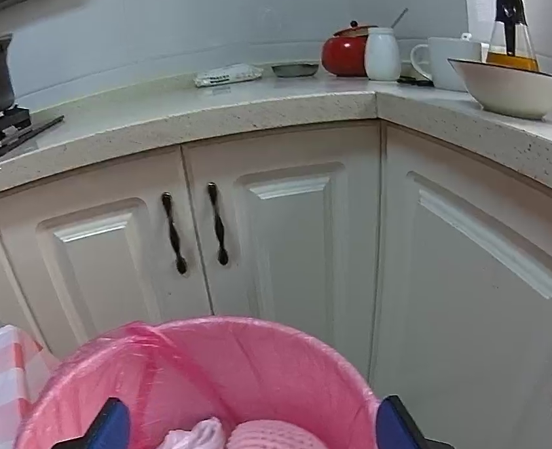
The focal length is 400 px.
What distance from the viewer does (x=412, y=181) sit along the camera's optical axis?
552 millimetres

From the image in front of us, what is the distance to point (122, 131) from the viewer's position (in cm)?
47.6

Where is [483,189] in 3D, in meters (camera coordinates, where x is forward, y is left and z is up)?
(0.397, -0.224, 0.047)

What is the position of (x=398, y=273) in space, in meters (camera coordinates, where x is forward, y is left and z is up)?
(0.639, -0.201, -0.075)

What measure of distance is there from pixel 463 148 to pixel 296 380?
311 millimetres

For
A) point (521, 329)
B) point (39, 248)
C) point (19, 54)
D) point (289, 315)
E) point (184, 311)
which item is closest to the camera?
point (521, 329)

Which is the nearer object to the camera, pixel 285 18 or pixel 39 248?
pixel 39 248

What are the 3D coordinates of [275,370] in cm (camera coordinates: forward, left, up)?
(30.4, 0.0, -11.4)

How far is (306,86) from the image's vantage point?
0.671 meters

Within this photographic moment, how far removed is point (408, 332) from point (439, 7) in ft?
2.068

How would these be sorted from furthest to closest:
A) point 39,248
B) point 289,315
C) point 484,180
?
point 289,315
point 39,248
point 484,180

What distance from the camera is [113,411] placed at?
0.316ft

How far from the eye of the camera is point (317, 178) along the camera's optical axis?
0.605m

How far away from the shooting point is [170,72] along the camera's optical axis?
3.306 feet

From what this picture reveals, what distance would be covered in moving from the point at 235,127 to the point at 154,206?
0.159 metres

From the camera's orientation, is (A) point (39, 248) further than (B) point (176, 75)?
No

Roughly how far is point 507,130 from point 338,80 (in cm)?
49.4

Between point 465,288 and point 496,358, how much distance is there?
9.6 cm

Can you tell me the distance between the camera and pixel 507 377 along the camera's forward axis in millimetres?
381

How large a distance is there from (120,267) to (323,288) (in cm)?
33.7

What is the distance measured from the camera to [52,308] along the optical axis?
56.5cm

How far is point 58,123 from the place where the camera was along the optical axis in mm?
788

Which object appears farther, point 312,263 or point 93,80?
point 93,80
